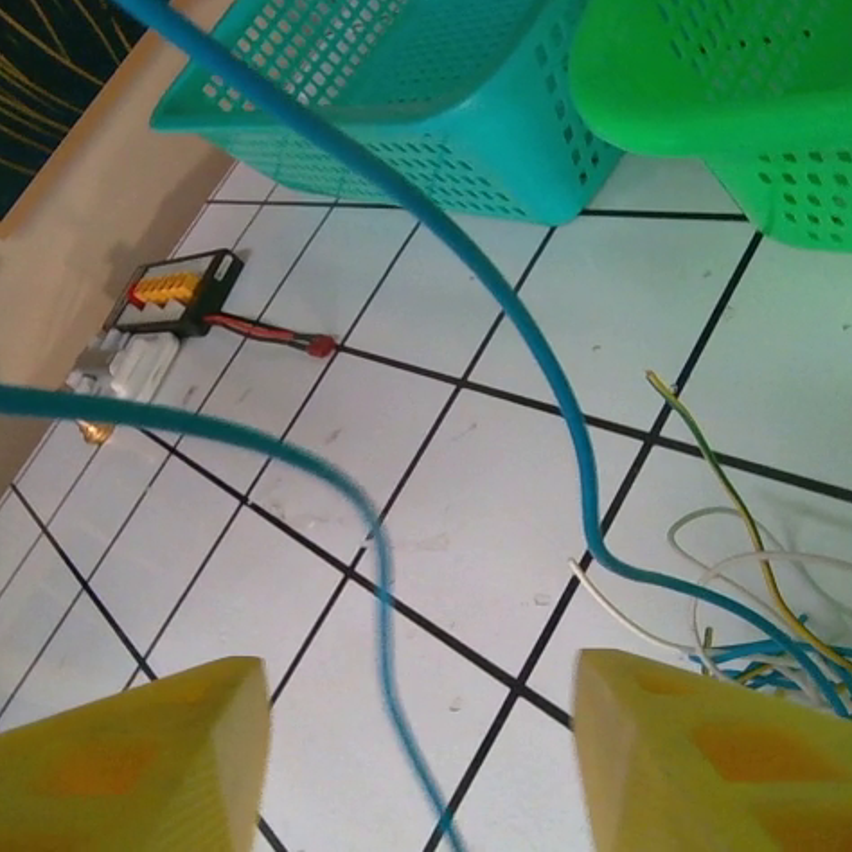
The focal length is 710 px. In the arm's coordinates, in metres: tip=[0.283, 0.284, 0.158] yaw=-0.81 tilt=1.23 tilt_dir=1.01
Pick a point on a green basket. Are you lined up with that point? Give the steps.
Green basket: at (827, 101)
Going straight down, the gripper lands at: (734, 844)
Gap right in the image ≈ 0.087 m
Gap up in the image ≈ 0.125 m
Image right, in the arm's axes = (cos(yaw), sin(yaw)) = (cos(-0.81), sin(-0.81)) = (0.689, -0.724)
Image up, in the arm's axes = (-sin(yaw), cos(yaw)) = (0.724, 0.689)
Move = gap right × image right + gap up × image up = 0.087 × (0.689, -0.724) + 0.125 × (0.724, 0.689) = (0.150, 0.023) m
Goal = tip + move = (0.283, 0.284) + (0.150, 0.023) = (0.433, 0.307) m
Distance to move = √(0.150² + 0.023²) = 0.152 m
Lined up (within 0.02 m)? 0.152 ≥ 0.02, so no
